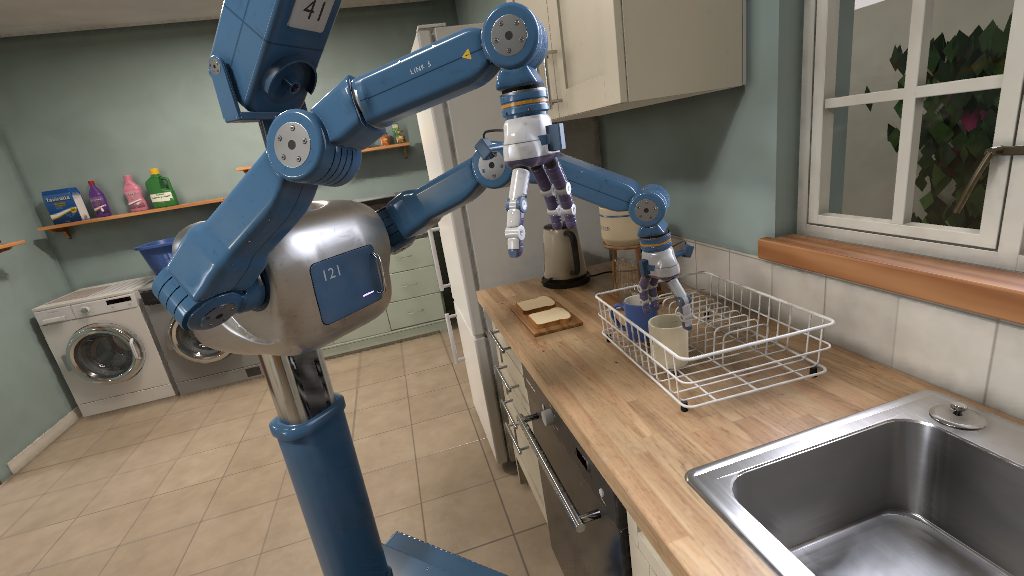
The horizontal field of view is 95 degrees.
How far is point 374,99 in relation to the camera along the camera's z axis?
59.9cm

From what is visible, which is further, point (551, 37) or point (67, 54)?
point (67, 54)

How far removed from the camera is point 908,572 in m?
0.702

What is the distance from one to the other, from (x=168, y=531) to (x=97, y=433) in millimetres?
1589

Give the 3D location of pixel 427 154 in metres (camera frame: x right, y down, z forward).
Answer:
(-0.388, -0.612, 2.151)

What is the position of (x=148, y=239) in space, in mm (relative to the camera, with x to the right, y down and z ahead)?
(-2847, -380, 3672)

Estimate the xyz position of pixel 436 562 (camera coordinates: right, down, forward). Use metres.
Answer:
(-0.241, 0.876, 1.497)

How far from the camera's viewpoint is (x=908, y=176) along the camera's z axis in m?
0.881

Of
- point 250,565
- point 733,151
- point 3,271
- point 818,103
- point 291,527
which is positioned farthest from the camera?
point 3,271

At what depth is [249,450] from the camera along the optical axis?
8.717ft

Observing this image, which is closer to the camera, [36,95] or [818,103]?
[818,103]

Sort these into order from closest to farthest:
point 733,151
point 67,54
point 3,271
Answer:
point 733,151 → point 3,271 → point 67,54

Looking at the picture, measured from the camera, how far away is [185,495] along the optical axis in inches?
92.53

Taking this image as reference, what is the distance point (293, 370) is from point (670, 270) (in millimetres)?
851

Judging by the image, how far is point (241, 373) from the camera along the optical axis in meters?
3.561

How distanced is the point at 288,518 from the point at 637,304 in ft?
6.140

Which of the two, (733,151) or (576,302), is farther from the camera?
(576,302)

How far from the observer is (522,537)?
70.55 inches

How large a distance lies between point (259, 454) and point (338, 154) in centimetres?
253.4

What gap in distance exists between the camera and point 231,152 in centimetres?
367.3

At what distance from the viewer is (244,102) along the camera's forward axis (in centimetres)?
80.6

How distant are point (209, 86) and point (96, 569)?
3.162 metres

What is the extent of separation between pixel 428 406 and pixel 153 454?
163.8cm
